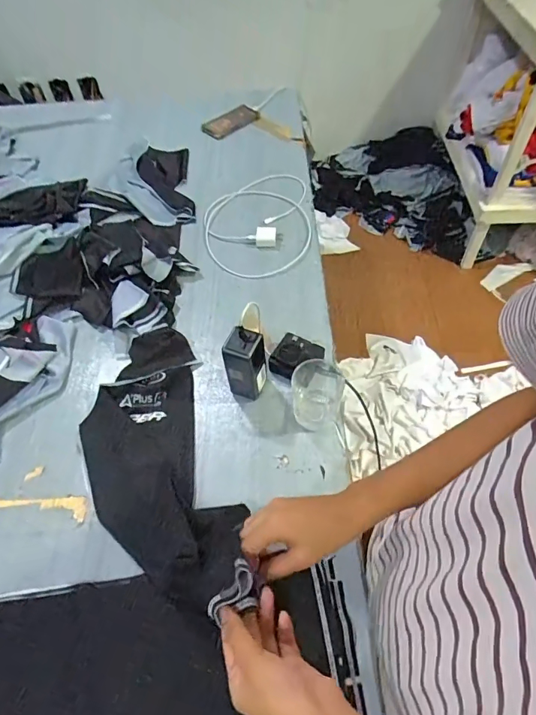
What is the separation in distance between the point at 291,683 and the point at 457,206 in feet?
6.870

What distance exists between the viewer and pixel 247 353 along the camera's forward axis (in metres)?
0.649

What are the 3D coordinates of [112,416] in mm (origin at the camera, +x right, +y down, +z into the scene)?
(-262, 99, 735)

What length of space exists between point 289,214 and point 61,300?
52.4cm

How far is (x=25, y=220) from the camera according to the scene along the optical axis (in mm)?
1013

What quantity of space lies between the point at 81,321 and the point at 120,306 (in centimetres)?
8.5

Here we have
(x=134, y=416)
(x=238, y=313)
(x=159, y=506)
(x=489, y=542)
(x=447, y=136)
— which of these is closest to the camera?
(x=489, y=542)

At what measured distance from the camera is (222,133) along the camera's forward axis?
120.4 cm

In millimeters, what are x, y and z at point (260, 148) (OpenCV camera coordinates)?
(-22, -577, 1207)

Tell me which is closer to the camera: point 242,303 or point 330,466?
point 330,466

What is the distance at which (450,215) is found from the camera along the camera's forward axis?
2010 millimetres

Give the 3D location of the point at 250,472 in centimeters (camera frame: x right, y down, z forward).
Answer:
(-2.7, 17.9, 67.8)

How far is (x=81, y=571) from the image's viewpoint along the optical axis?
61.8cm

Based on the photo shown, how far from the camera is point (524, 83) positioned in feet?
4.673

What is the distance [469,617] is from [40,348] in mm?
784

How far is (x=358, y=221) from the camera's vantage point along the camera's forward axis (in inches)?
81.55

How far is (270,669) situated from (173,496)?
345mm

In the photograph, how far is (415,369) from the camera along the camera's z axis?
1.544 metres

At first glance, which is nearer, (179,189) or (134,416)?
(134,416)

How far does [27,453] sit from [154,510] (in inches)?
9.61

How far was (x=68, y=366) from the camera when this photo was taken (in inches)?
31.12

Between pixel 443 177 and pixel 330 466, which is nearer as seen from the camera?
pixel 330 466

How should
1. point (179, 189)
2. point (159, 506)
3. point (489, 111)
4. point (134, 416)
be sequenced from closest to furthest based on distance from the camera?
point (159, 506) < point (134, 416) < point (179, 189) < point (489, 111)
